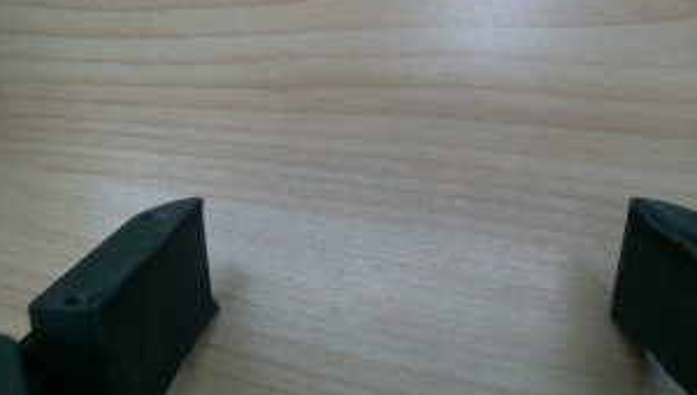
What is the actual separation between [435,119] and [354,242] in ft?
0.126

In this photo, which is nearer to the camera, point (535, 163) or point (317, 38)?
point (535, 163)

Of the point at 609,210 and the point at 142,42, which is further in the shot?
the point at 142,42

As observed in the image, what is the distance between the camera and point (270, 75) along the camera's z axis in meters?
0.133

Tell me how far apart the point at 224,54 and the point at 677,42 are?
4.83 inches

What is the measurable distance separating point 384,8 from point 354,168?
2.11 inches

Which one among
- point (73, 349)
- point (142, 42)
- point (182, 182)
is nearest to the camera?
point (73, 349)

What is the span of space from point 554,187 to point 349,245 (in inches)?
1.92

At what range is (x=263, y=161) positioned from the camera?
120 mm

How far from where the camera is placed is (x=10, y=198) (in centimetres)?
11.8

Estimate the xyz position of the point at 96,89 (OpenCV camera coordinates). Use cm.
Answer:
(-6.5, -2.8, 13.2)

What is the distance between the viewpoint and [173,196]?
4.61 inches

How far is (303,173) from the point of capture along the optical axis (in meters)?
0.119

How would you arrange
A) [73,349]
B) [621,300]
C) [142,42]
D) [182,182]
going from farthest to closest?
[142,42]
[182,182]
[621,300]
[73,349]

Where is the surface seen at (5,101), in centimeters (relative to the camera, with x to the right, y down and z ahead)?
(-8.7, -2.5, 13.2)

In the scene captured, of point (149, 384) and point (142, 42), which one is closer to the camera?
point (149, 384)

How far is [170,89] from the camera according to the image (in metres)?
0.132

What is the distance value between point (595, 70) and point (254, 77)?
90 millimetres

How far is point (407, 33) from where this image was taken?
0.138m

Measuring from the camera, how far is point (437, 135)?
4.81 inches

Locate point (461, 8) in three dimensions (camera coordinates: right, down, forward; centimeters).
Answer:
(3.2, -5.4, 14.2)

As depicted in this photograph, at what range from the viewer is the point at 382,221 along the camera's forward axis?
0.112 meters

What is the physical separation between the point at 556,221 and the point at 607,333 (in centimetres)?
2.5
